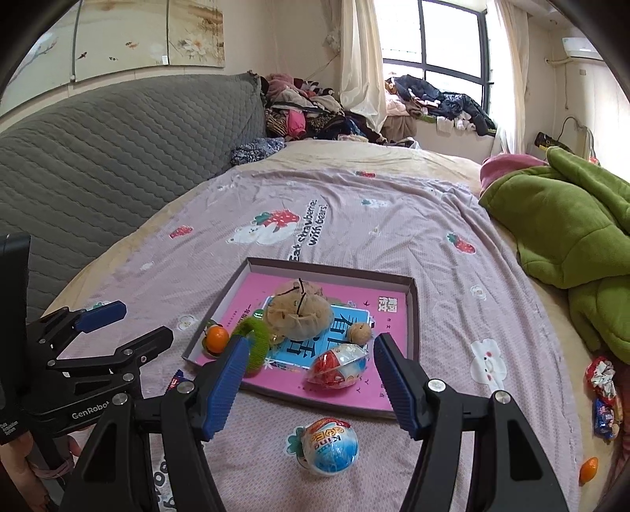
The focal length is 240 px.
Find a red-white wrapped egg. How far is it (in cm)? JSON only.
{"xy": [338, 367], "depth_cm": 24.7}
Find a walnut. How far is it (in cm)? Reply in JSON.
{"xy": [360, 333], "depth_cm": 30.4}
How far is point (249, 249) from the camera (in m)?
0.50
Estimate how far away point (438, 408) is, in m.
0.06
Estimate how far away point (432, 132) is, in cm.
202.5
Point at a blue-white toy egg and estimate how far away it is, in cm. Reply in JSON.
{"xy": [329, 445], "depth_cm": 17.4}
